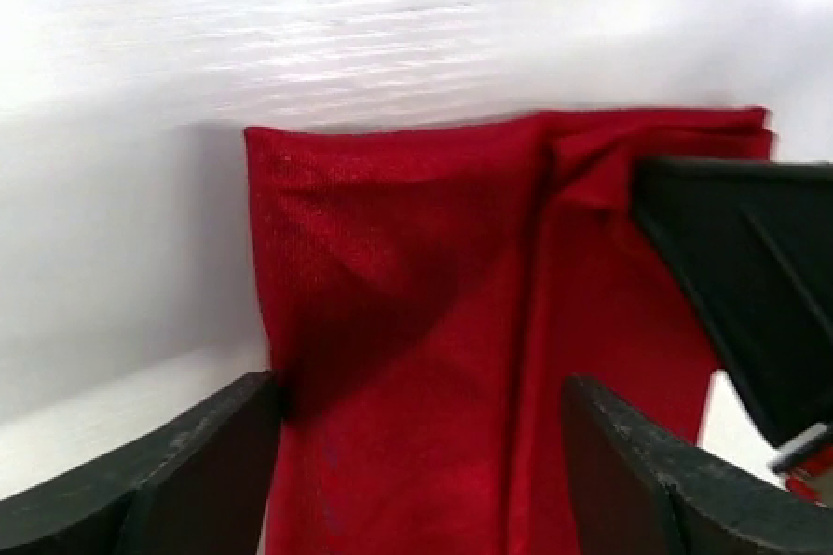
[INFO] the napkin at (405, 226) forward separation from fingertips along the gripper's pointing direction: 4.0cm
